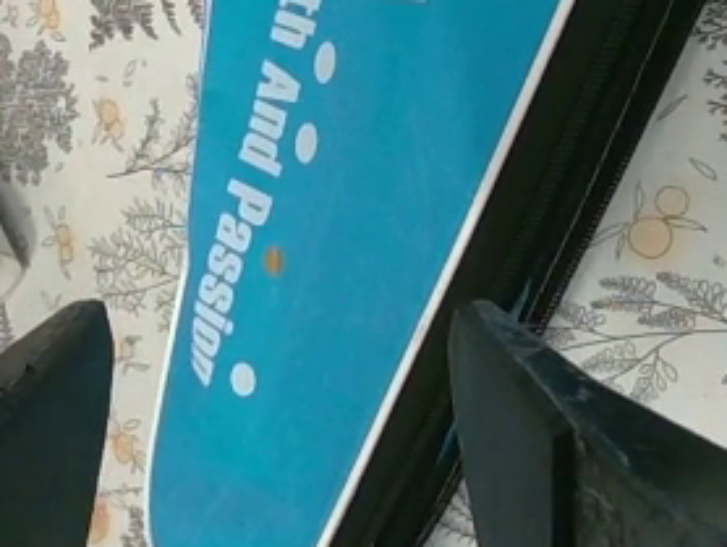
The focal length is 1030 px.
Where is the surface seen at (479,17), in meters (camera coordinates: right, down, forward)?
(0.028, -0.062, 0.245)

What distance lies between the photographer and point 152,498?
36.8cm

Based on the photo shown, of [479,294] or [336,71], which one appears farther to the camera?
[336,71]

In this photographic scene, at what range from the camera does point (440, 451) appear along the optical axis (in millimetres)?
277

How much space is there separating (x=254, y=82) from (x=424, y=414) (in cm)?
11.8

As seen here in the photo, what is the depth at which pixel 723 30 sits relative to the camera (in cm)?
24.8

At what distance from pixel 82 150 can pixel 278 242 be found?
0.454 feet

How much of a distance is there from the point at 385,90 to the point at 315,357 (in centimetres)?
7.9

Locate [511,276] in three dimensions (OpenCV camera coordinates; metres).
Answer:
(0.035, 0.000, 0.247)

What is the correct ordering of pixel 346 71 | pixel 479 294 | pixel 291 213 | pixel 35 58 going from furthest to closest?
1. pixel 35 58
2. pixel 291 213
3. pixel 346 71
4. pixel 479 294

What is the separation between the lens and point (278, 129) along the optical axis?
309 mm

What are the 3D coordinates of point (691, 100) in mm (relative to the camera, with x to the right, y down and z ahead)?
(80, -43, 255)

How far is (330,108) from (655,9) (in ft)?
0.304

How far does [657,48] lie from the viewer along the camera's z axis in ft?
0.812

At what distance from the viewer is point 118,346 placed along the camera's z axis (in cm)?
41.0

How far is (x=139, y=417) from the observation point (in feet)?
1.335

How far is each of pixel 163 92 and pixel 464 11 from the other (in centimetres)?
15.8

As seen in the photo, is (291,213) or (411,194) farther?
(291,213)

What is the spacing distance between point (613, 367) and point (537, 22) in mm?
97

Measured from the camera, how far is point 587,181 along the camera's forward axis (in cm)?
24.8

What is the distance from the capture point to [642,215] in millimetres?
267

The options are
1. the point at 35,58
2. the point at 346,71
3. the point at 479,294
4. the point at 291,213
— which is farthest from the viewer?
the point at 35,58
